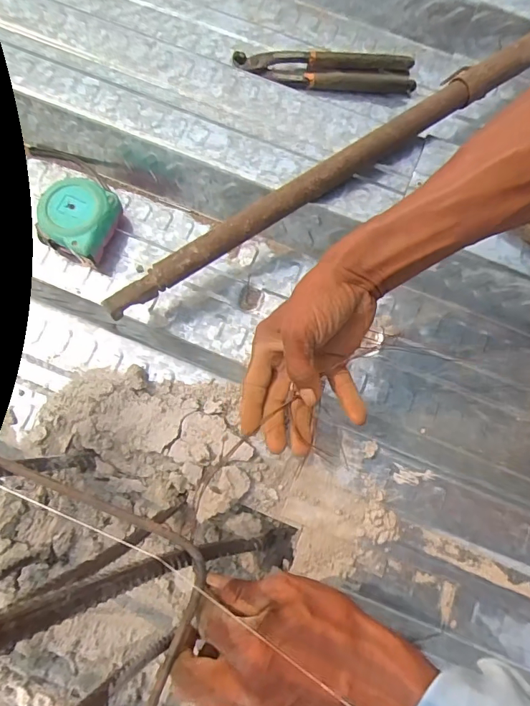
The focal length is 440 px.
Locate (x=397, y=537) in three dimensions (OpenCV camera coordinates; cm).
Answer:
(11.6, 16.1, 38.7)

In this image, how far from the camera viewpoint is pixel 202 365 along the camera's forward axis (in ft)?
1.393

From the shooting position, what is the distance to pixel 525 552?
1.275 ft

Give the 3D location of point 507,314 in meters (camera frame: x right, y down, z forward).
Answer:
(0.257, -0.041, 0.471)

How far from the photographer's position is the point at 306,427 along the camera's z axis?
1.193 ft

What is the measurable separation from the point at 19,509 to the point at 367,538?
322 mm

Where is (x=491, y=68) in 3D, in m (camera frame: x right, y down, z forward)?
(0.237, -0.297, 0.464)

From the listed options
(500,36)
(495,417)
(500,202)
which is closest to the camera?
(500,202)

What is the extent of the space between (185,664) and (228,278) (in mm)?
351

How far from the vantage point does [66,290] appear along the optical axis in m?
0.484

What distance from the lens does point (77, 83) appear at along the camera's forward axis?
1.597ft

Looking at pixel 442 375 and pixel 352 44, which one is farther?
pixel 352 44

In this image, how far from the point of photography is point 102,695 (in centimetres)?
23.1

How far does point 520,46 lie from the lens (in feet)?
1.552

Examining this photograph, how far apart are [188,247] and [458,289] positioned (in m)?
0.282

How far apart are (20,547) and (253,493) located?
0.708 ft

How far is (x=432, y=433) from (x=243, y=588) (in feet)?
0.808

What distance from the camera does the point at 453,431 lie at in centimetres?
45.5

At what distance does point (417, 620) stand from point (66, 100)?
61.6 centimetres

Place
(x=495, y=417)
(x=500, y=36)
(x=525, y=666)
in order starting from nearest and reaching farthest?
(x=525, y=666), (x=495, y=417), (x=500, y=36)

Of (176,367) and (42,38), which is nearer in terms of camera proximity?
(176,367)

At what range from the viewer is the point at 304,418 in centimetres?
36.3
